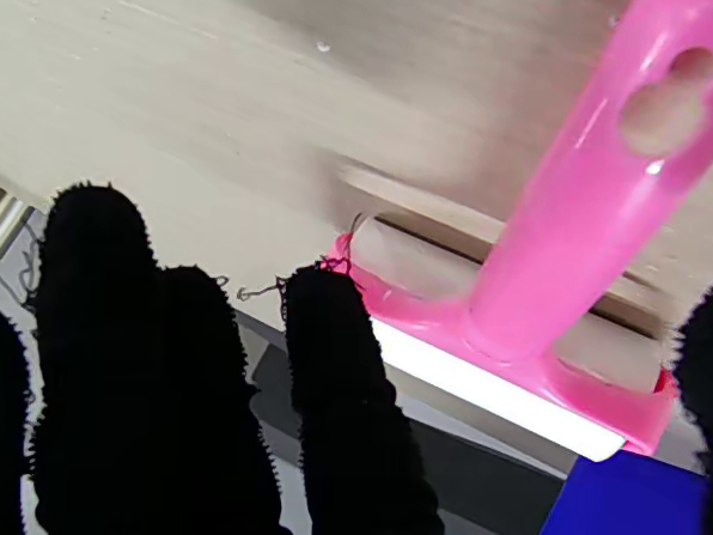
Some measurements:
1. Report the depth value at the spot at x=477, y=80. In inches, please. Digits only.
6.0
2. Camera-to-spot at x=32, y=145 range? In inches, please. Digits only.
14.1
3. The spot at x=488, y=202 and the spot at x=471, y=30: distance? In inches, please. Digits only.
2.6
4. Is the spot at x=274, y=70 or is the spot at x=50, y=143 the farther one from the camera?
spot at x=50, y=143
5. Tell me how far it is between the spot at x=32, y=145 and the spot at x=566, y=72. In inches, please. Digits only.
12.5
6. Using depth, how far is the spot at x=274, y=70 from the spot at x=477, y=80? In inches, please. Digits only.
2.4
